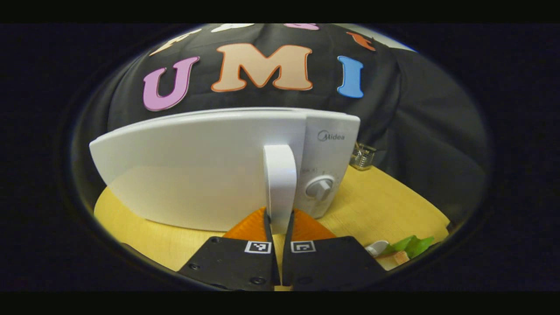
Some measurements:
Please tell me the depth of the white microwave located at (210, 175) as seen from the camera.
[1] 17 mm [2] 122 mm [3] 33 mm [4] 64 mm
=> 2
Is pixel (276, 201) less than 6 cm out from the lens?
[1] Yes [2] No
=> 2
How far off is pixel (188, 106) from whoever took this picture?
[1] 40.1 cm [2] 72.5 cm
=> 1
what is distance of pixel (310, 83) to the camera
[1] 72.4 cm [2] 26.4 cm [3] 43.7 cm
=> 3
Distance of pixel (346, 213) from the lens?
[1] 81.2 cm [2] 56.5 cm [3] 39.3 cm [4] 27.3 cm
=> 4
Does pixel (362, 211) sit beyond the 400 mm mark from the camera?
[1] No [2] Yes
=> 1
